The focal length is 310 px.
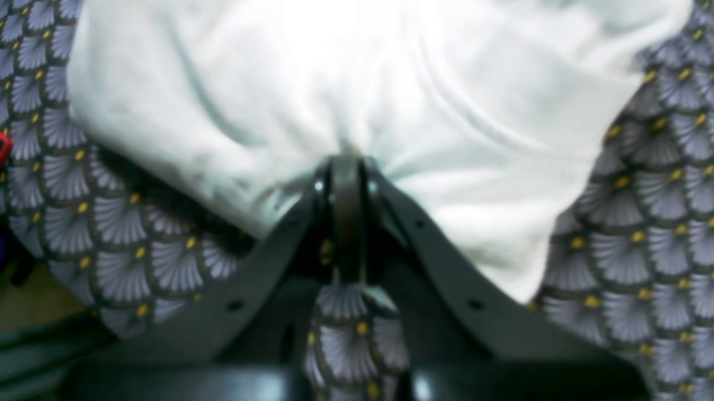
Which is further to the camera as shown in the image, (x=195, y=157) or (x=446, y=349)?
(x=195, y=157)

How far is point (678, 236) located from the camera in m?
0.149

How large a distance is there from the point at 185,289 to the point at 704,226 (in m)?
0.260

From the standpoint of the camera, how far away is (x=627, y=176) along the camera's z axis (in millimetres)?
153

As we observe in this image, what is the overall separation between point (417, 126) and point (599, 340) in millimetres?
134

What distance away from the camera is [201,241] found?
0.504 ft

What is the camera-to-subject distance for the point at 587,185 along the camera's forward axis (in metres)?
0.153

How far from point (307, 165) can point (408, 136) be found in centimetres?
4.6

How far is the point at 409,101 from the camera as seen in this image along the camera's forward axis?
139mm

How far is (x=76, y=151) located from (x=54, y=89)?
0.040 metres

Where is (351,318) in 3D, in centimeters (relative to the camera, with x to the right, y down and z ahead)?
(-0.2, 5.6, 14.6)

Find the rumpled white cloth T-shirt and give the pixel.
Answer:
[357,94]

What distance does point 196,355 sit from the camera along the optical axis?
4.7 cm

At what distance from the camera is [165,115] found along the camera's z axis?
136mm

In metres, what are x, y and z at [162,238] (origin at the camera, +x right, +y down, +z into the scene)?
(-0.099, 0.019, 0.155)

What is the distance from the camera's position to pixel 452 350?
6.1cm

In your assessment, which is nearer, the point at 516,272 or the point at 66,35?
the point at 516,272

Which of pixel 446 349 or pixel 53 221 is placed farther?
pixel 53 221
